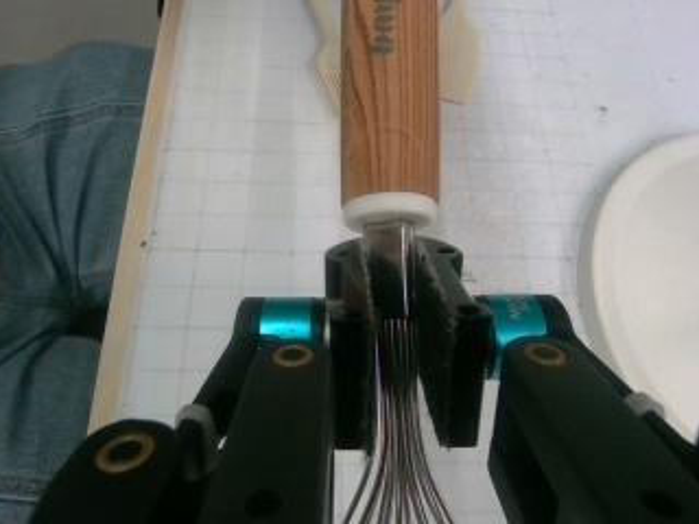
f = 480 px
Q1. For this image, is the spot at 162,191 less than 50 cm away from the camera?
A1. yes

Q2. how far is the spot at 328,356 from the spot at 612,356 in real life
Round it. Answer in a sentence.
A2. distance from the spot at 612,356 to the spot at 328,356 is roughly 20 cm

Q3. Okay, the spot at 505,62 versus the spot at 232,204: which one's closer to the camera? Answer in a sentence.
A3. The spot at 505,62 and the spot at 232,204 differ in depth, and the closer of them is the spot at 232,204.

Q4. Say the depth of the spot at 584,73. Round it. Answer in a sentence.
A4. In camera coordinates, the spot at 584,73 has a depth of 30 cm.

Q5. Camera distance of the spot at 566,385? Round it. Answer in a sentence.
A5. The spot at 566,385 lies at roughly 6 cm from the camera.

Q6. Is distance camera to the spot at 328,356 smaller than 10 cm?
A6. yes

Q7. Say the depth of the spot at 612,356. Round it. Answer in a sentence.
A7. The distance between the lens and the spot at 612,356 is 22 cm.

